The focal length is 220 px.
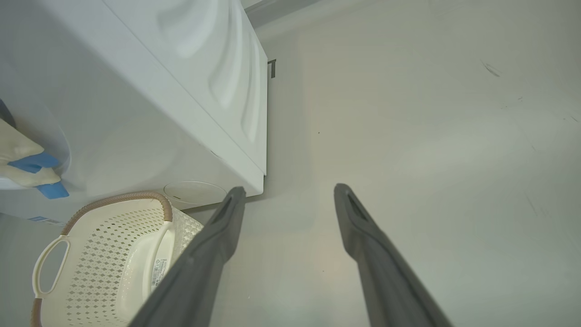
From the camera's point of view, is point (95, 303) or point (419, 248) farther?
point (95, 303)

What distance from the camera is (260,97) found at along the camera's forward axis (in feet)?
1.68

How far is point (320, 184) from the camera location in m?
0.42

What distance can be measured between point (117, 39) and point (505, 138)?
533 mm

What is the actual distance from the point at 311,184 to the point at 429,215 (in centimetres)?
20.0

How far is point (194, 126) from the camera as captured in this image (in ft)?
0.91

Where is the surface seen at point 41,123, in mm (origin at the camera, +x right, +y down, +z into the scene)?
(-288, -43, 245)

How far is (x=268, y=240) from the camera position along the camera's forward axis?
0.41 m

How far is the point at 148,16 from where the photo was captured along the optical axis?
237 millimetres

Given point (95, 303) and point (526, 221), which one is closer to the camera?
point (526, 221)

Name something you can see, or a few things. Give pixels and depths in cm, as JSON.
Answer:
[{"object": "washing machine", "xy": [150, 91], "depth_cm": 22.5}, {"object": "basket", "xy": [104, 259], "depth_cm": 43.8}]

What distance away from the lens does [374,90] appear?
479 millimetres

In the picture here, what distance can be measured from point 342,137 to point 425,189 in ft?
0.58

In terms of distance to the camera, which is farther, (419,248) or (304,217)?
(304,217)

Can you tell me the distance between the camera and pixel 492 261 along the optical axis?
10.97 inches

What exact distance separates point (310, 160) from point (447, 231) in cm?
25.4

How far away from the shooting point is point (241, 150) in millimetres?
376

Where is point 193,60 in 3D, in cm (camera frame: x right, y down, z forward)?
(-12.9, -13.6, 29.8)
